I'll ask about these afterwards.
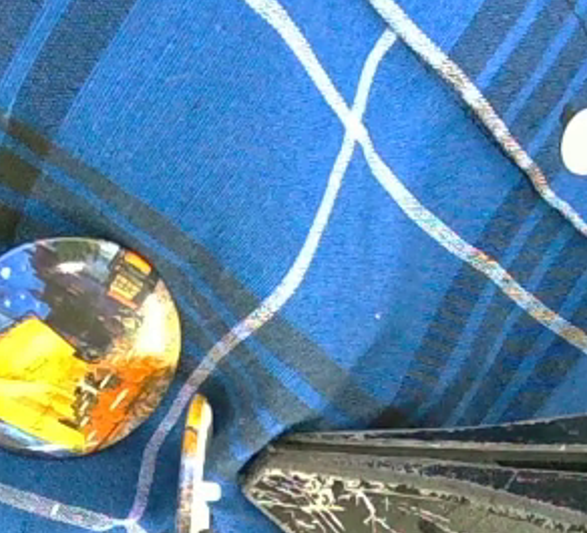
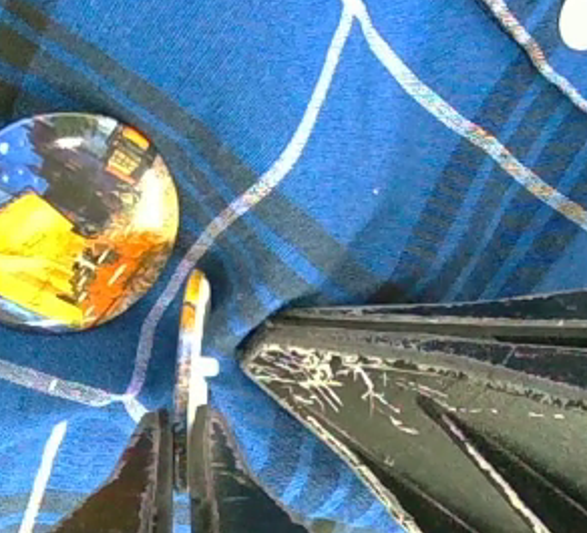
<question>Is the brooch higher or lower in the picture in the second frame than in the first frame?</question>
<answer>higher</answer>
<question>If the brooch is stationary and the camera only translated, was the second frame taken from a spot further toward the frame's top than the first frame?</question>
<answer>no</answer>
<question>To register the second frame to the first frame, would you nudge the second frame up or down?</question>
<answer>down</answer>
